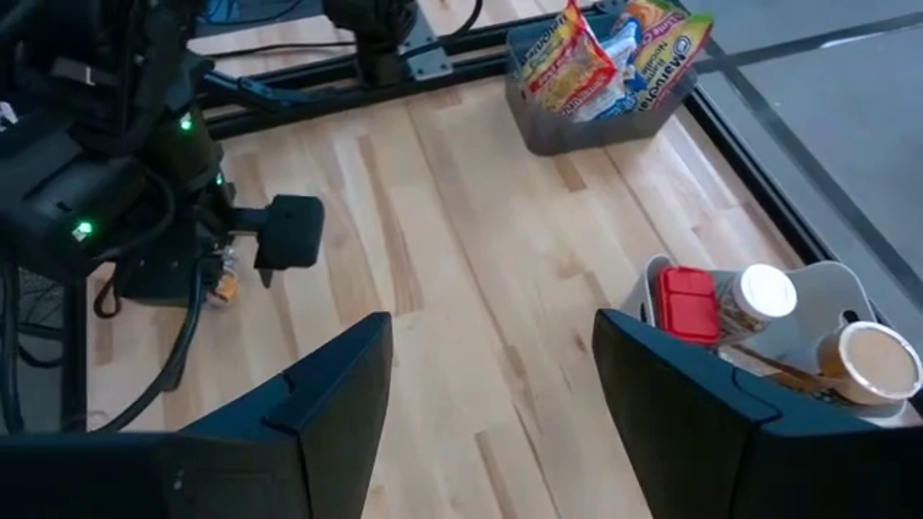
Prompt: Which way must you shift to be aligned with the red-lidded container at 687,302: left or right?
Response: right

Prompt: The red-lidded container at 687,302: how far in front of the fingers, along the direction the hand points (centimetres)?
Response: 25.7 centimetres

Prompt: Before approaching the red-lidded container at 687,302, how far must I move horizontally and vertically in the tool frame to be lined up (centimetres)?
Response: 17.9 centimetres right, 11.7 centimetres down

